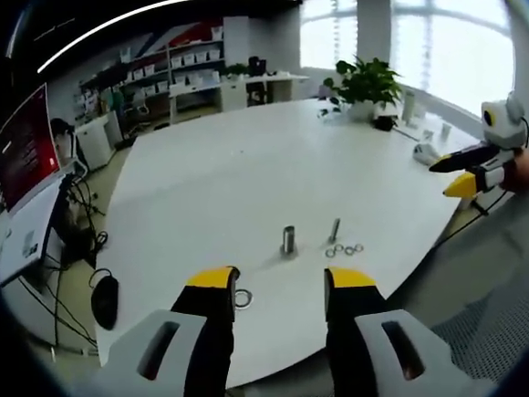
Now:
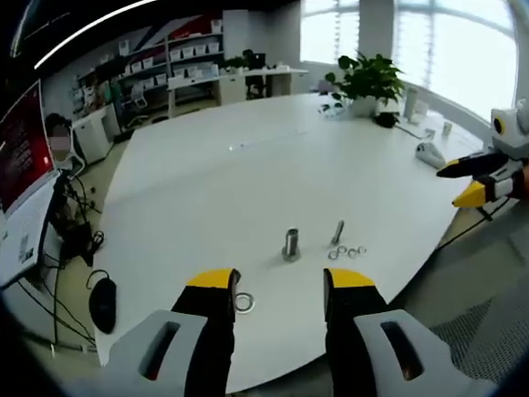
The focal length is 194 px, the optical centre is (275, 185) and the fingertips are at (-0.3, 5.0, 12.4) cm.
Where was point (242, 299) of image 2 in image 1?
[240, 295]
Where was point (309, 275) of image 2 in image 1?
[307, 272]
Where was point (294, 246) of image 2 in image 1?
[291, 244]
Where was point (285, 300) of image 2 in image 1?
[283, 296]
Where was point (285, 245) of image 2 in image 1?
[283, 242]
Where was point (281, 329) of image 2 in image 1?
[279, 325]
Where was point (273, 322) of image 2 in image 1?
[271, 318]
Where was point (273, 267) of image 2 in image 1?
[272, 265]
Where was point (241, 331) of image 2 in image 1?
[240, 330]
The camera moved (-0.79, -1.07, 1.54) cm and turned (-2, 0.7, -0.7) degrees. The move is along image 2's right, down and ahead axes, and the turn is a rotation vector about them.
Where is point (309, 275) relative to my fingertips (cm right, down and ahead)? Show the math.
Same point in image 1: (307, 272)
Lens distortion: small
Corrected for the turn = (307, 272) rotated by (2, -0.7, 0.7) degrees = (303, 264)
Shift in y = 264 - 275 = -11 px
Pixels from centre = 264 - 185 = 79 px
Depth = (focal length * move down - pixels from centre * move ahead) / shift = (194 * (-1.07) - 79 * 1.54) / (-11) = (-207.58 - 121.66) / (-11) = -329.24 / (-11) = 29.9 cm
Right of the camera ~ 5.7 cm
Down from the camera ~ 15.1 cm
Offset = (right, down, depth) - fingertips = (5.7, 15.1, 29.9) - (-0.3, 5.0, 12.4) = (6.0, 10.1, 17.5) cm
If I closed now, would that point be between the fingertips? no
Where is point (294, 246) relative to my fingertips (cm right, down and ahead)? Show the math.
Same point in image 1: (291, 244)
Lens distortion: small
Corrected for the turn = (291, 244) rotated by (2, -0.7, 0.7) degrees = (288, 237)
Shift in y = 237 - 246 = -9 px, too small to triangulate
Depth ~ 29.5 cm
Right of the camera ~ 2.9 cm
Down from the camera ~ 9.7 cm
Offset = (right, down, depth) - fingertips = (2.9, 9.7, 29.5) - (-0.3, 5.0, 12.4) = (3.2, 4.7, 17.1) cm
If I closed now, would that point be between the fingertips? no
